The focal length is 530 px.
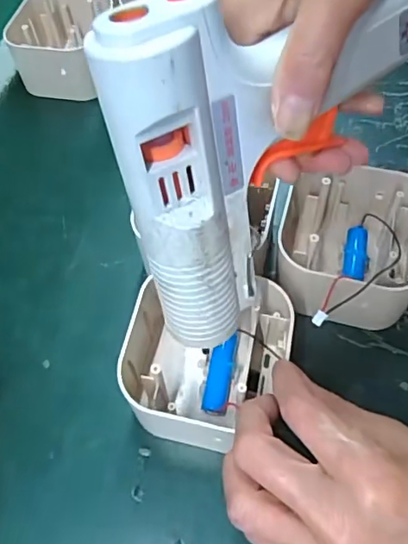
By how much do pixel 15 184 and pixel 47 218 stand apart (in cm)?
4.9

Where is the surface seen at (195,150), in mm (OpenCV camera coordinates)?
(-3, -48, 201)

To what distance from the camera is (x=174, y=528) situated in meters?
0.305

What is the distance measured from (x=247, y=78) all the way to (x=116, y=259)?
222 millimetres

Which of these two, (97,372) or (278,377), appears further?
(97,372)

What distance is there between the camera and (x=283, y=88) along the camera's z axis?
19.3 centimetres

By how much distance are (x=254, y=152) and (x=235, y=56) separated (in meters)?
0.046

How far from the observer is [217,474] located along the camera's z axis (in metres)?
0.317

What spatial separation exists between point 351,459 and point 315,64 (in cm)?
15.4

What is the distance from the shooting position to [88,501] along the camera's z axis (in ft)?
1.032

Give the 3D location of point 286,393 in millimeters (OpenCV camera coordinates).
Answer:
(37, 54, 246)

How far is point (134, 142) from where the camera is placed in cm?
18.5

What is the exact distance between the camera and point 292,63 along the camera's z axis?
188 millimetres

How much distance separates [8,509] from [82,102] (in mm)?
333

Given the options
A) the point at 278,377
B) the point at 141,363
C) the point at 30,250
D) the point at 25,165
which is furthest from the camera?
the point at 25,165

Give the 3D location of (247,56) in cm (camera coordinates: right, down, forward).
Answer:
(1.6, -7.9, 18.7)

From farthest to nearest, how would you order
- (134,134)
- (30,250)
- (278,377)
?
(30,250) → (278,377) → (134,134)

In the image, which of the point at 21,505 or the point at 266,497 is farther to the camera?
the point at 21,505

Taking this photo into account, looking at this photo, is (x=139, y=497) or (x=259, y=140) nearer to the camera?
(x=259, y=140)

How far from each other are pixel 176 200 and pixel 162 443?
0.571 ft

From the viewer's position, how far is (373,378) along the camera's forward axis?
341 millimetres

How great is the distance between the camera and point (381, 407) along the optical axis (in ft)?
1.091

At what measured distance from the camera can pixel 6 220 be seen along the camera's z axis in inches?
16.16
